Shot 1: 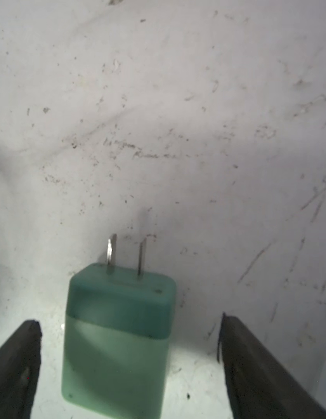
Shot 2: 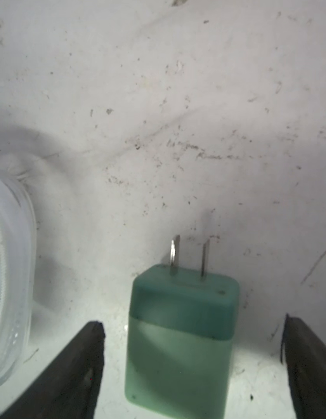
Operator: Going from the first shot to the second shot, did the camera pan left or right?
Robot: Left.
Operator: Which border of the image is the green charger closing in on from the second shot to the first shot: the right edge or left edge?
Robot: Left edge.
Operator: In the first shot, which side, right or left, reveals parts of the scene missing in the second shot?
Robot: Right.
